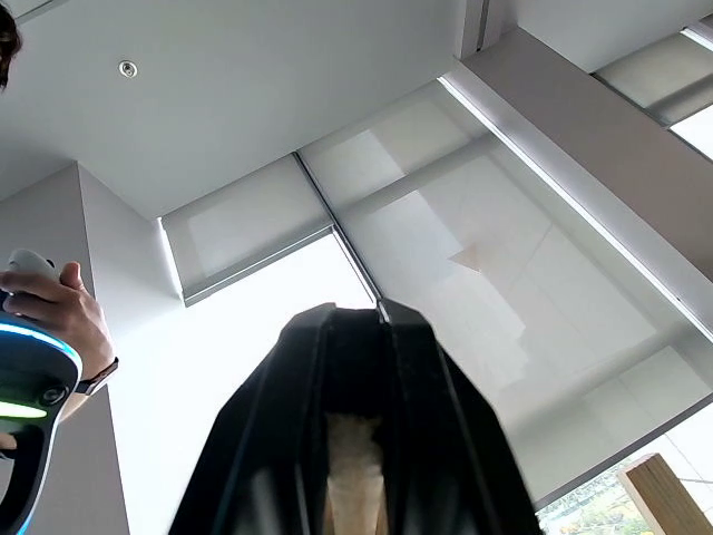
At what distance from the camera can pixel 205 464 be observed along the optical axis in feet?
0.186

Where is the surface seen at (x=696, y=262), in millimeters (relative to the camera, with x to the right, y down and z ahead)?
(1357, -101, 1339)

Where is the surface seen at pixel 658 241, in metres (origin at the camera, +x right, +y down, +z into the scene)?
(1.269, -0.196, 1.419)

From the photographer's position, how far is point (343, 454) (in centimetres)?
7.6

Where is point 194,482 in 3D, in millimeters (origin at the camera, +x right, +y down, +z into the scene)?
(-26, 31, 54)

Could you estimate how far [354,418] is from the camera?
0.234 ft

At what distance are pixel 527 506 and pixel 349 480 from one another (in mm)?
41

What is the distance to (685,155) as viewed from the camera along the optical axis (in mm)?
1518

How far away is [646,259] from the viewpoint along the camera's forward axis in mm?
1507

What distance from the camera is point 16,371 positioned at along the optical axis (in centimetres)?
18.6

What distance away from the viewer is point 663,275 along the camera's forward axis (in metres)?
1.470

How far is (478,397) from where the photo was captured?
64 millimetres

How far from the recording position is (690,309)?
1.430 m
